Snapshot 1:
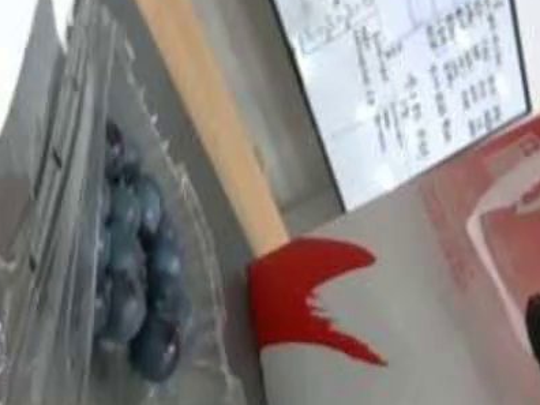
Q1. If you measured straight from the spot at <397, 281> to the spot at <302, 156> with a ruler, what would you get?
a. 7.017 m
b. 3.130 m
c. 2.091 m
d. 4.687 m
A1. b. 3.130 m

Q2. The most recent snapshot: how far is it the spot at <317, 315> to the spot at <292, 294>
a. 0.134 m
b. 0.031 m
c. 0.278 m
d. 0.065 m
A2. b. 0.031 m

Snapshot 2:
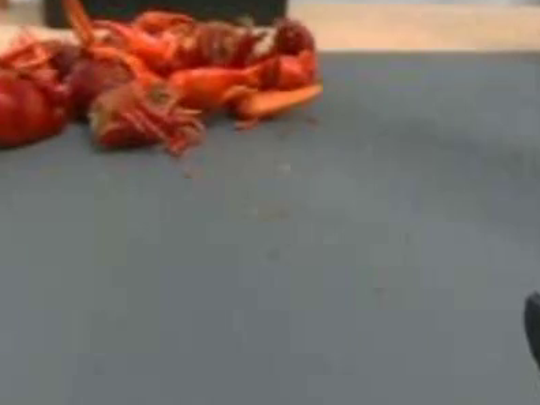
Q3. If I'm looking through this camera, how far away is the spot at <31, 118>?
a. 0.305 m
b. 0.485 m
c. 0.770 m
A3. a. 0.305 m

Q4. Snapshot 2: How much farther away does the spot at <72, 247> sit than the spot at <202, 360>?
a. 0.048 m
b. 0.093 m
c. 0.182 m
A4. a. 0.048 m

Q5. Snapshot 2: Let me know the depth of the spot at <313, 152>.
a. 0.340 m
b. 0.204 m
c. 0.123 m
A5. a. 0.340 m

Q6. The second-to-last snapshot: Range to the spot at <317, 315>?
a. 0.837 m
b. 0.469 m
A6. b. 0.469 m

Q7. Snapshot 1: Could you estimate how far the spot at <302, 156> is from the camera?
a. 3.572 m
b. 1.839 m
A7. a. 3.572 m

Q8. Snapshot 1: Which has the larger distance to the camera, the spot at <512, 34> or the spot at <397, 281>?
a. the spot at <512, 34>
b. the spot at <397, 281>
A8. a. the spot at <512, 34>

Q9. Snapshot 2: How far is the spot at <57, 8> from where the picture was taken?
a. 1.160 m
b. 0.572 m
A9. b. 0.572 m

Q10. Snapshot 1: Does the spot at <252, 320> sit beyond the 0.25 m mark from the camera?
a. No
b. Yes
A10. b. Yes

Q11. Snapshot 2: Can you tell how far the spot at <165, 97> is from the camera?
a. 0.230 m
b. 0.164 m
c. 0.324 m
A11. c. 0.324 m

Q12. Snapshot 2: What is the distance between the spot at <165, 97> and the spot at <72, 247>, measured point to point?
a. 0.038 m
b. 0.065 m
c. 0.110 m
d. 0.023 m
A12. c. 0.110 m

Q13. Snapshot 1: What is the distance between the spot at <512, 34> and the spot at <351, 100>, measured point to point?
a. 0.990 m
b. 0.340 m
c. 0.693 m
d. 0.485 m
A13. c. 0.693 m

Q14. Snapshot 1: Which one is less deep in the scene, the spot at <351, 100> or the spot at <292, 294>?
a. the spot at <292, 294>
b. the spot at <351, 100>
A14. a. the spot at <292, 294>

